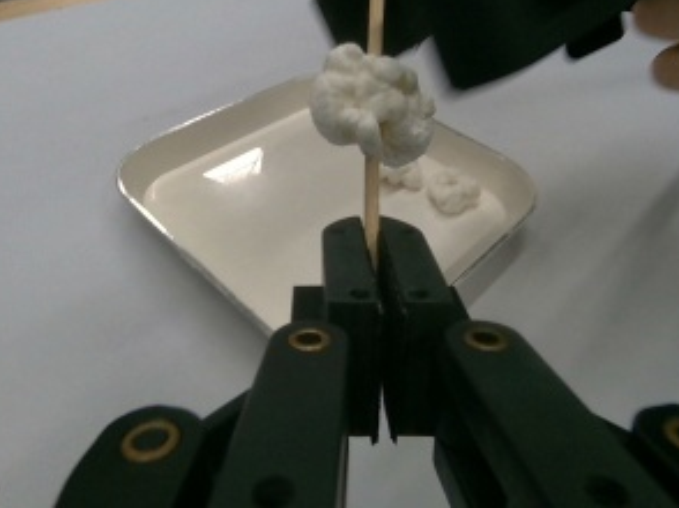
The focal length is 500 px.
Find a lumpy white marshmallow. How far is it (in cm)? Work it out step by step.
Pixel: (372, 109)
Edge pixels: (358, 143), (394, 61)
Span in pixels = √((394 - 358)² + (143 - 61)²) = 90 px
Real span ≈ 1.8 cm
Distance from the camera = focal length · real span / span in pixels = 500 · 1.8 / 90 = 10.0 cm
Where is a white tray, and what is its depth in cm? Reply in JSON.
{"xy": [239, 181], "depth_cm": 24.2}
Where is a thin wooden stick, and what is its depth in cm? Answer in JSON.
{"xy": [372, 218], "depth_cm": 10.7}
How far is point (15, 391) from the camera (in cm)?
16.1
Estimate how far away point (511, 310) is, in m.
0.20
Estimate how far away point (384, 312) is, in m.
0.09
